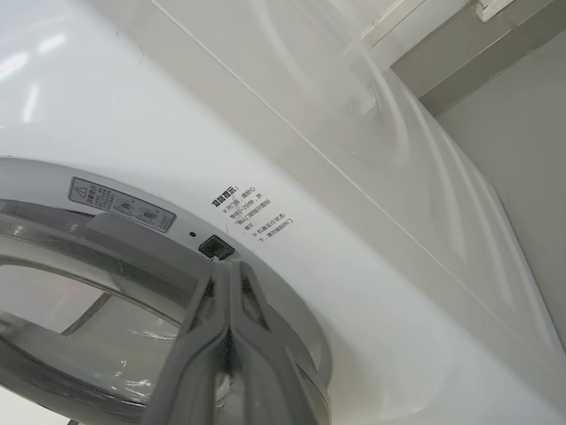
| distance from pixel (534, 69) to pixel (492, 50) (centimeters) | 10 |
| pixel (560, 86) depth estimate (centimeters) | 81 |
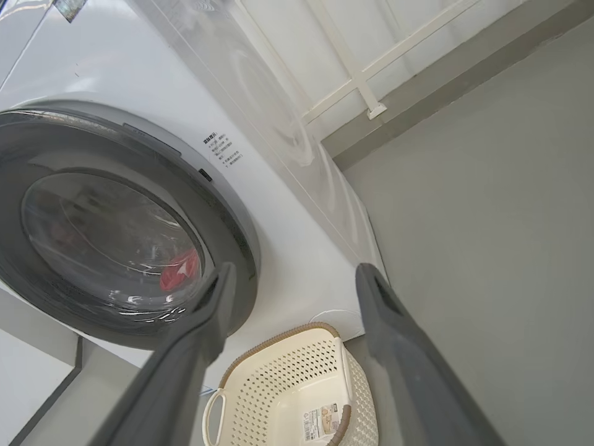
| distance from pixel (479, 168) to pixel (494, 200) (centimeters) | 14 |
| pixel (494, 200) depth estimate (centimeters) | 71 |
